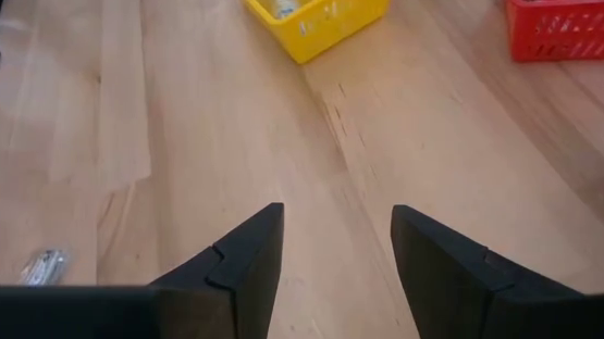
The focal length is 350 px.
Question: How much do the fingers need to go left or right to get in line with the red basket at (587,28), in cm? Just the number. Positive means left.
Answer: -15.6

Question: Gripper aimed at the yellow basket at (342,11), within 5 centimetres? Answer yes or no.
Answer: No.

Question: Determine the axial distance between the fingertips and the yellow basket at (342,11). In cm, please. Just the number.
Answer: 18.9

